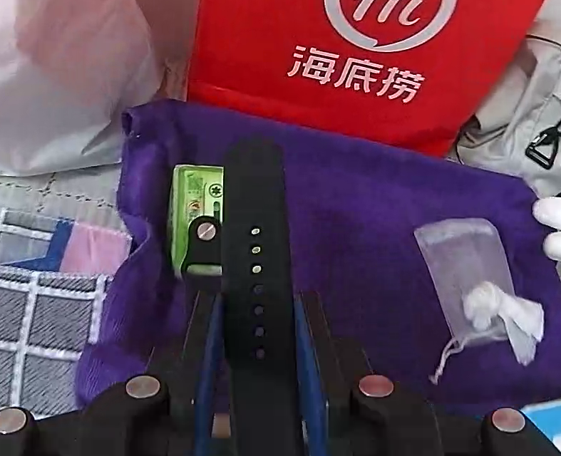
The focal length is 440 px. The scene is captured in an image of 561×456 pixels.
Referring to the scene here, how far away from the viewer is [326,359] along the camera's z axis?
0.302 feet

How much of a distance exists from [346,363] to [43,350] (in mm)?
198

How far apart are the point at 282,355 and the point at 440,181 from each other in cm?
28.0

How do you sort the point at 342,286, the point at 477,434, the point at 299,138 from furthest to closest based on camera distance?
the point at 299,138
the point at 342,286
the point at 477,434

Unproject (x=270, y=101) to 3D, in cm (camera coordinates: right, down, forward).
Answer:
(-0.7, -9.1, 30.8)

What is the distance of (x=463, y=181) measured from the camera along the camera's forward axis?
356mm

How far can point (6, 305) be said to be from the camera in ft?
0.730

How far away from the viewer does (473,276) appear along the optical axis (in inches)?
12.75

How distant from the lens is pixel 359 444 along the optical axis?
0.072m

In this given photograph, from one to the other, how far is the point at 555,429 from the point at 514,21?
26.8 cm

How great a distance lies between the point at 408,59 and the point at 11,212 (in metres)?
0.288

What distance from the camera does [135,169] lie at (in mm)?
261

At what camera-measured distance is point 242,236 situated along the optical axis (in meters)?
0.131

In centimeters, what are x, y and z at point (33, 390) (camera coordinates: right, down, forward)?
(-13.4, 9.3, 20.3)

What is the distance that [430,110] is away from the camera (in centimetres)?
31.6

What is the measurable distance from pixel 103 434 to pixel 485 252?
1.123ft

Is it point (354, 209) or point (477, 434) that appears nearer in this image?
point (477, 434)

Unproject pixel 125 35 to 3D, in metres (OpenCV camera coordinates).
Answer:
(-0.093, -0.115, 0.234)

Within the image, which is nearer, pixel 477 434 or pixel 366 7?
pixel 477 434

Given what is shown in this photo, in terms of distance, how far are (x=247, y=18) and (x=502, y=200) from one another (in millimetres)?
271

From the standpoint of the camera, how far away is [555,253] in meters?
0.206

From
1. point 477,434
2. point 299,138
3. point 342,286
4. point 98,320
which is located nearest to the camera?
point 477,434
